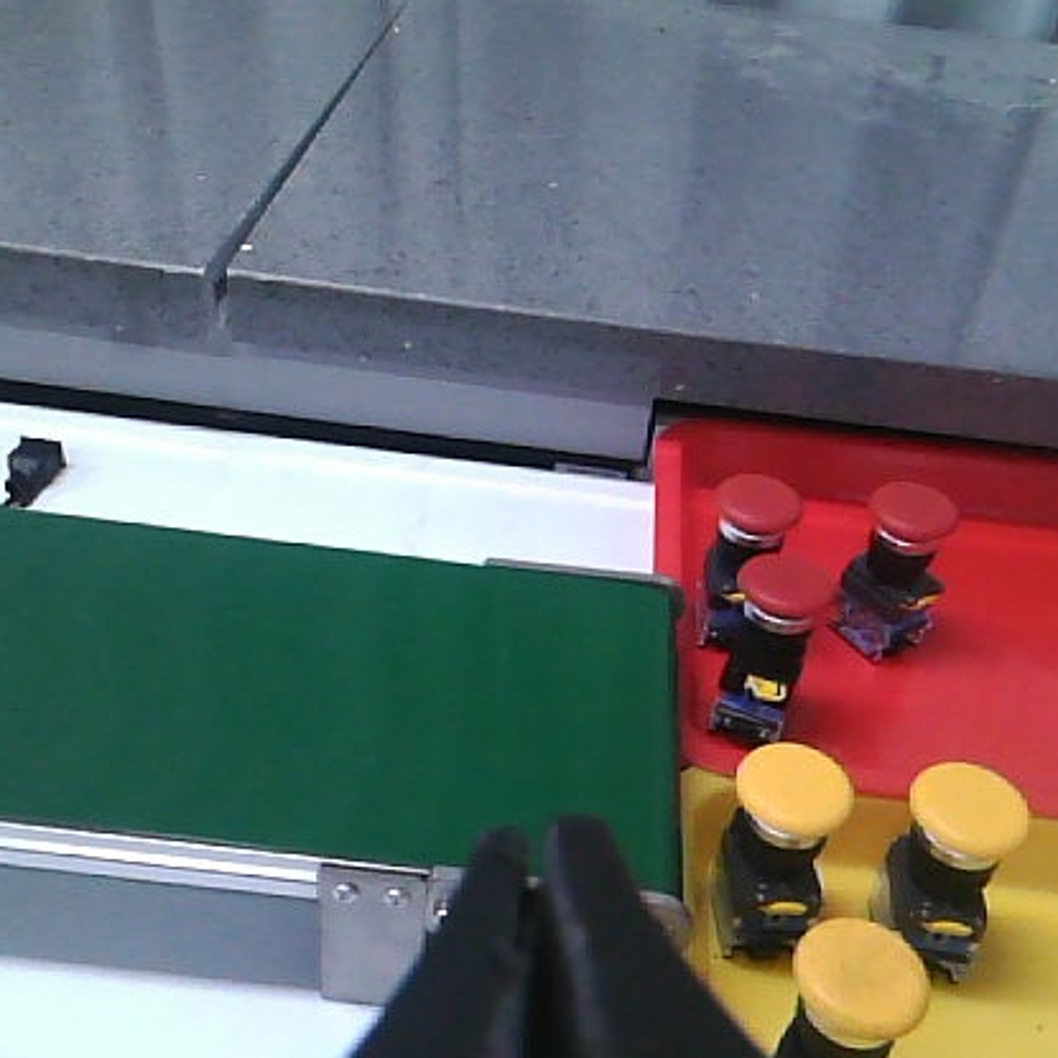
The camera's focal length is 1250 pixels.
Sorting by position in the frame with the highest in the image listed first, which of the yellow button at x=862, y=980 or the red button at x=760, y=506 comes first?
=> The red button
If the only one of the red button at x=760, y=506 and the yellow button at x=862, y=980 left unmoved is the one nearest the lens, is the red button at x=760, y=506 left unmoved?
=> No
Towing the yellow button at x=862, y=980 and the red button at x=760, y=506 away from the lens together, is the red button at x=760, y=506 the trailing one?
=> No
